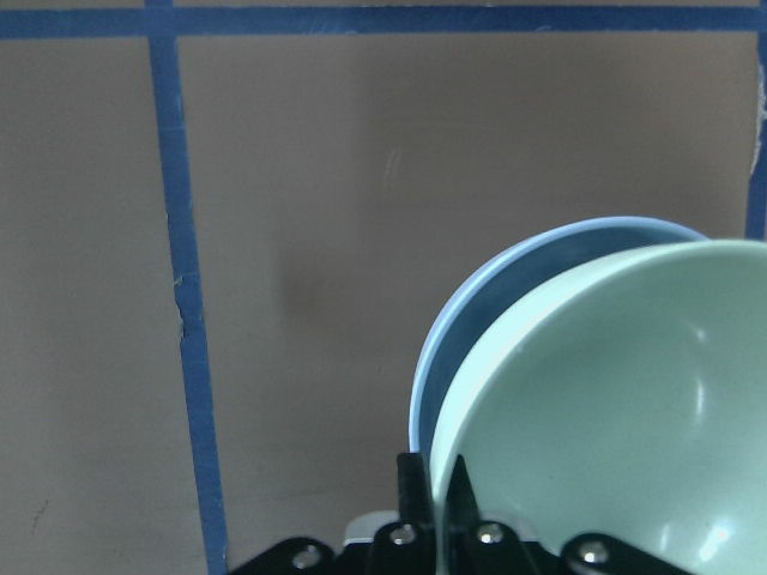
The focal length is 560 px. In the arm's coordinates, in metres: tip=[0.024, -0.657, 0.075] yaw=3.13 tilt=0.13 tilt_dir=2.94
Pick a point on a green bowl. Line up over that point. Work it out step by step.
Green bowl: at (605, 407)
Spot straight below the gripper: (394, 400)
Offset right in the picture ≈ 0.064 m
Offset up in the picture ≈ 0.014 m
Picture right, in the arm's axes = (cos(yaw), sin(yaw)) = (cos(3.13), sin(3.13)) = (-1.000, 0.012)
Picture up, in the arm's axes = (-sin(yaw), cos(yaw)) = (-0.012, -1.000)
Move = offset right * picture right + offset up * picture up = 0.064 * (-1.000, 0.012) + 0.014 * (-0.012, -1.000) = (-0.064, -0.013) m
Target = tip + move = (0.024, -0.657) + (-0.064, -0.013) = (-0.040, -0.670) m
Distance to move = sqrt((-0.064)^2 + (-0.013)^2) = 0.065 m
Lined up before the move (within 0.02 m)? 0.065 >= 0.02, so no
